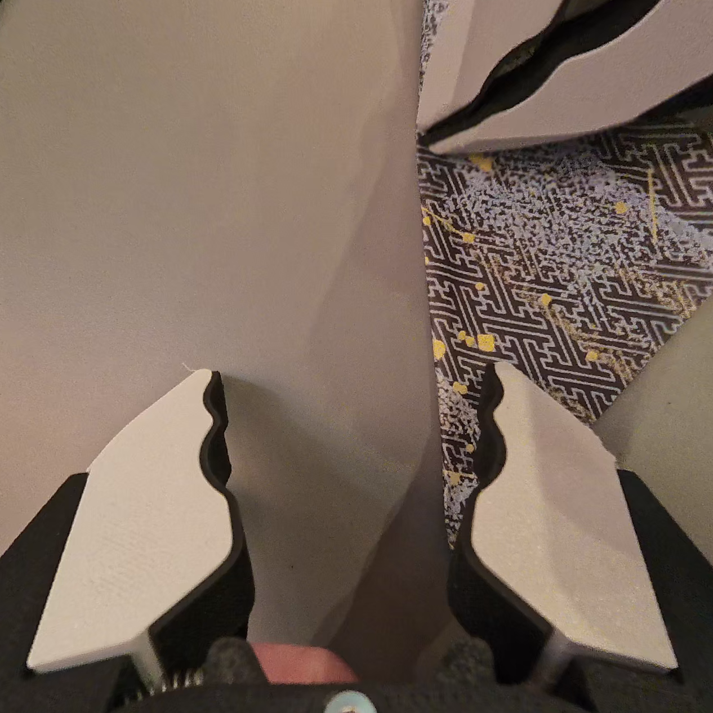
Prompt: Is the folded patterned paper at (574,264) more remote from the camera than pixel (141,636)? (yes/no)
Response: yes

